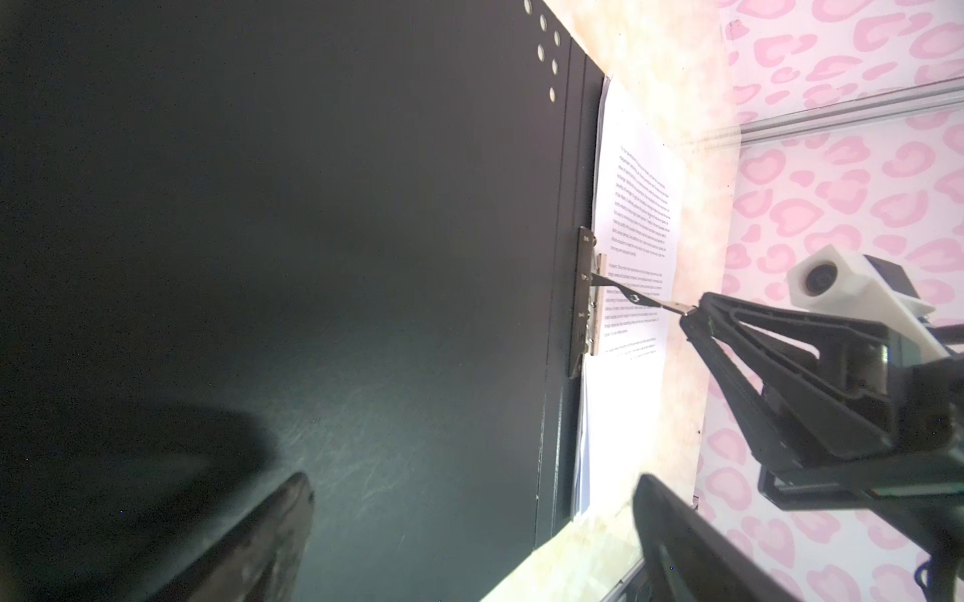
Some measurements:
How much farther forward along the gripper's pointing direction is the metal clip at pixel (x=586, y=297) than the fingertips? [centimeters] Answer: 15.0 centimeters
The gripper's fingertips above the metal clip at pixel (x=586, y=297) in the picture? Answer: no
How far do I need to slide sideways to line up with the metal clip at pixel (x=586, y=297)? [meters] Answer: right: 0.084 meters
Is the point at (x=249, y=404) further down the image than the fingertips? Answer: no
